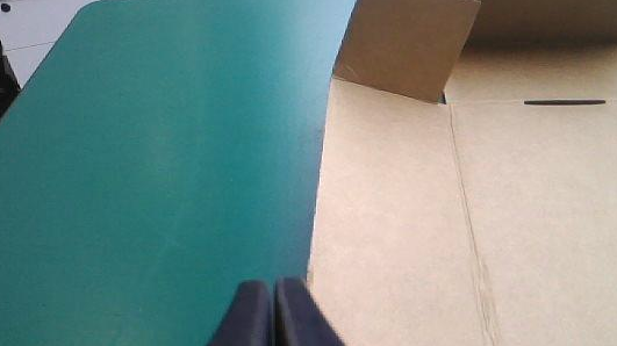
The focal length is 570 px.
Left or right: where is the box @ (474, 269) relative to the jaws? From what I can see, right.
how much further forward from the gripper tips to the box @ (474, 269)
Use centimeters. Still 19.0 centimeters.
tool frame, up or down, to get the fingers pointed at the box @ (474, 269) Move the gripper down.
